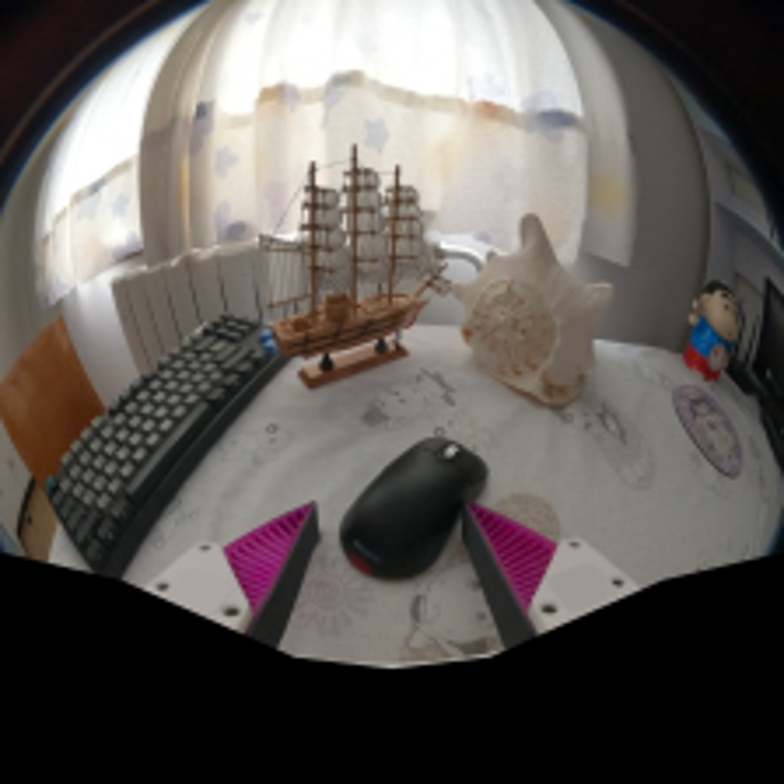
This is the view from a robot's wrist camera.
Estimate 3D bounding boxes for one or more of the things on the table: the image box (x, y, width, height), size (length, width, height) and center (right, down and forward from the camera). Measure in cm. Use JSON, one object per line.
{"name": "black computer mouse", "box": [340, 438, 146, 140], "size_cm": [11.0, 6.1, 3.1], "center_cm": [1.7, 7.7, 19.6]}

